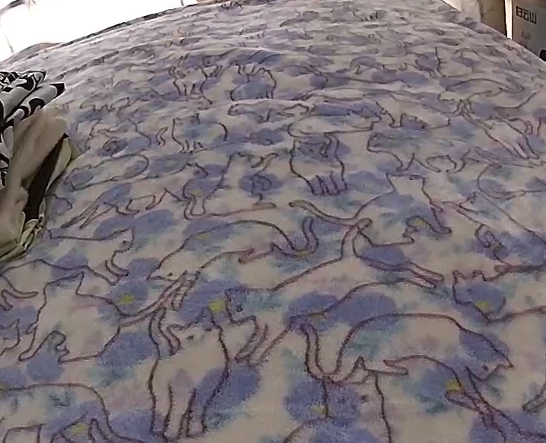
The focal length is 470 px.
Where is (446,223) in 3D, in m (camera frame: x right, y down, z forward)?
(0.151, -0.006, 0.390)

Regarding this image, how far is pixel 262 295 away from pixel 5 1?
143.7 centimetres

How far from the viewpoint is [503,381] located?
0.844ft

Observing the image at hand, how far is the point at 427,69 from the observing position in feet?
2.236

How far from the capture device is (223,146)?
534 millimetres

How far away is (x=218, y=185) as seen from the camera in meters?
0.474

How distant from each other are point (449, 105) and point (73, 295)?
0.515 m

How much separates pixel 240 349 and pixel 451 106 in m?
0.460

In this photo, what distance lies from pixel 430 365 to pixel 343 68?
529mm

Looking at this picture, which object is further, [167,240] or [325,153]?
[325,153]

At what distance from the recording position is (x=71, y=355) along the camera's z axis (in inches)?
12.01

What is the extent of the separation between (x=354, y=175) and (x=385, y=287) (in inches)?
6.17

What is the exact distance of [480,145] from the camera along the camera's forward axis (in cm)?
49.9

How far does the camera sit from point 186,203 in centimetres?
45.2

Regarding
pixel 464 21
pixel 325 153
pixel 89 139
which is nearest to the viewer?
pixel 325 153

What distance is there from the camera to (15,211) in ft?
1.452

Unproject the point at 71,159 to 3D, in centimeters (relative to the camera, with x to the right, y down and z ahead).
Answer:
(-26.2, -9.5, 58.4)

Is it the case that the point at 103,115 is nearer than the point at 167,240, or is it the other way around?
the point at 167,240

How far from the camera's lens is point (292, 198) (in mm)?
439

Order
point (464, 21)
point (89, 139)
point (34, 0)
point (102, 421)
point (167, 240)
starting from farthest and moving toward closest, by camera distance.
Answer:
point (34, 0) > point (464, 21) > point (89, 139) > point (167, 240) > point (102, 421)

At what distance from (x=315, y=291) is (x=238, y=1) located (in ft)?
3.467

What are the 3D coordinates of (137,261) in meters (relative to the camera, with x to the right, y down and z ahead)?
(-0.116, 0.033, 0.388)

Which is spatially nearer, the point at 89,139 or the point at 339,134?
the point at 339,134
